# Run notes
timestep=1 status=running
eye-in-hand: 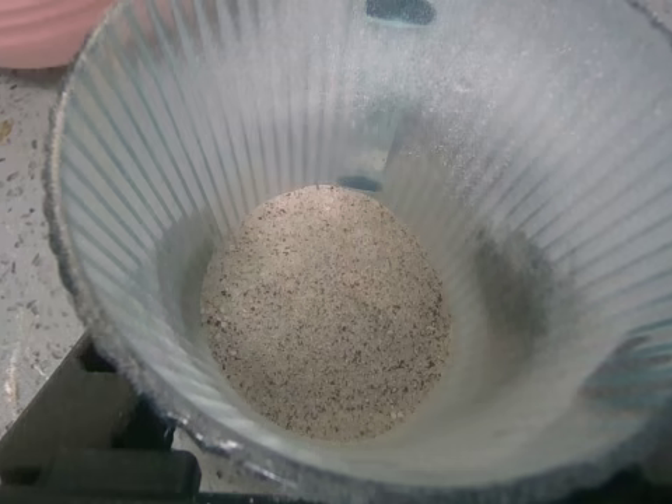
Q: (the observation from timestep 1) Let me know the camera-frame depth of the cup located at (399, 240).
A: Estimated at 161 mm.
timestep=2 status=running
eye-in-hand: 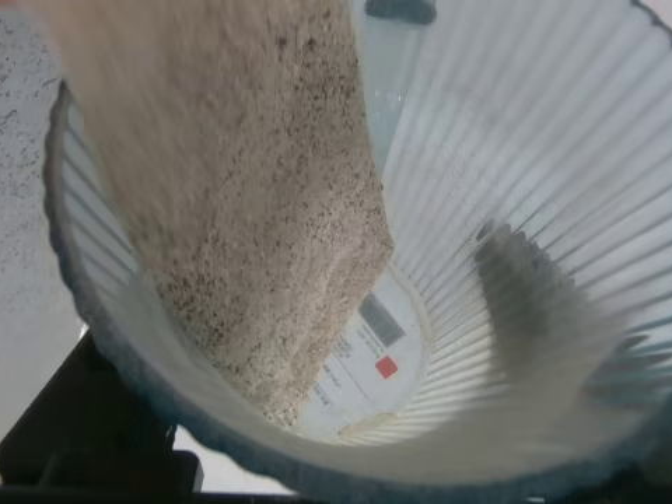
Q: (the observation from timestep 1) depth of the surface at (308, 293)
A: 152 mm, roughly.
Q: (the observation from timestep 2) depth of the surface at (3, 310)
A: I'd say 331 mm.
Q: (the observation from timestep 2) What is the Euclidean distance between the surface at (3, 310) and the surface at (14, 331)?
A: About 61 mm apart.
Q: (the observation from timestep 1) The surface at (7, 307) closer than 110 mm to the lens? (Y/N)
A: N
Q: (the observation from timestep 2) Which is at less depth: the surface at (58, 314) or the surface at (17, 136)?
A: The surface at (17, 136), I think.
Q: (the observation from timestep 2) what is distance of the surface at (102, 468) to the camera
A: I'd estimate 62 mm.
